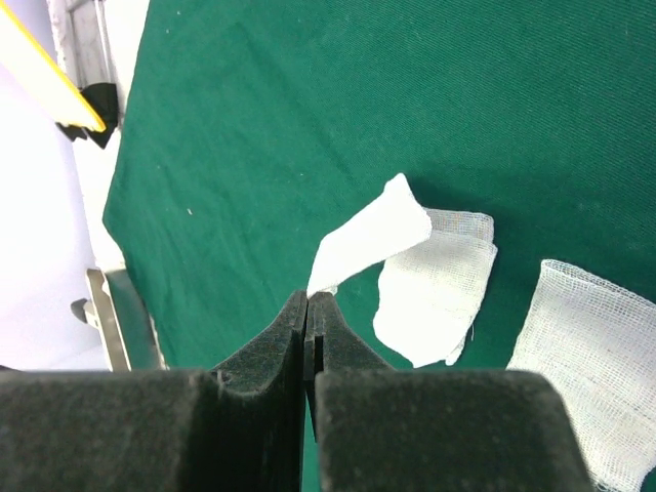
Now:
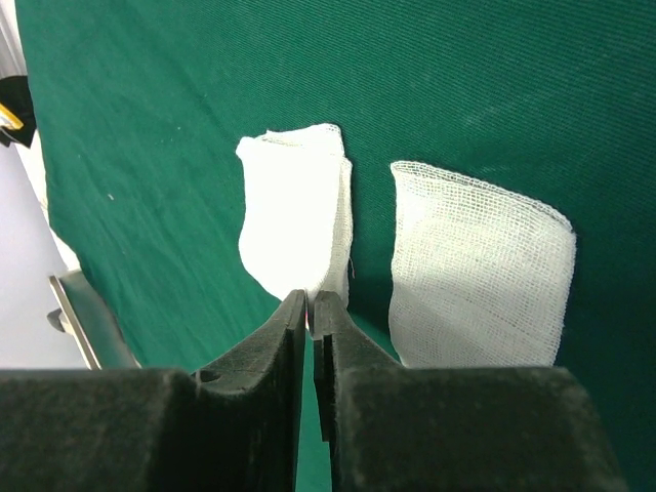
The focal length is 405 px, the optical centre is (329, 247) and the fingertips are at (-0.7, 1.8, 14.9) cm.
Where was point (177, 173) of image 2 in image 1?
[286, 211]
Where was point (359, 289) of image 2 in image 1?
[475, 350]
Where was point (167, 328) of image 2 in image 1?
[218, 340]
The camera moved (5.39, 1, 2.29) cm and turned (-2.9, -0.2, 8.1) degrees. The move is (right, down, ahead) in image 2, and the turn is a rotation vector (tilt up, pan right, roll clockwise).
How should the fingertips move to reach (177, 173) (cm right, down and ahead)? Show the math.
Same point in image 1: (286, 211)
Lens distortion: small
Corrected for the turn = (286, 211) rotated by (2.9, 0.2, -8.1) degrees = (281, 197)
Parallax in x = 281 - 177 = 104 px
Pixels from centre = 281 - 329 = -48 px
Depth = (focal length * move right - pixels from centre * move ahead) / parallax = (405 * 5.39 - (-48) * 2.29) / 104 = (2182.95 - (-109.92)) / 104 = 2292.87 / 104 = 22.0 cm
Right of the camera = (x - centre x) * depth / focal length = (177 - 329) * 22.0 / 405 = -8.3 cm
Down from the camera = (y - centre y) * depth / focal length = (173 - 247) * 22.0 / 405 = -4.0 cm
Offset = (right, down, depth) - fingertips = (-8.3, -4.0, 22.0) - (-0.7, 1.8, 14.9) = (-7.6, -5.8, 7.1) cm
Would the fingertips close on that exact spot? no
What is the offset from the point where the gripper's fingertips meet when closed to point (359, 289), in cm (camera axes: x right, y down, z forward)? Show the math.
Same point in image 1: (475, 350)
Lens distortion: small
Corrected for the turn = (475, 350) rotated by (2.9, 0.2, -8.1) degrees = (487, 307)
Parallax in x = 487 - 359 = 128 px
Pixels from centre = 487 - 329 = 158 px
Depth = (focal length * move right - pixels from centre * move ahead) / parallax = (405 * 5.39 - 158 * 2.29) / 128 = (2182.95 - 361.82) / 128 = 1821.13 / 128 = 14.2 cm
Right of the camera = (x - centre x) * depth / focal length = (359 - 329) * 14.2 / 405 = 1.1 cm
Down from the camera = (y - centre y) * depth / focal length = (289 - 247) * 14.2 / 405 = 1.5 cm
Offset = (right, down, depth) - fingertips = (1.1, 1.5, 14.2) - (-0.7, 1.8, 14.9) = (1.8, -0.3, -0.7) cm
Would the fingertips close on that exact spot? yes
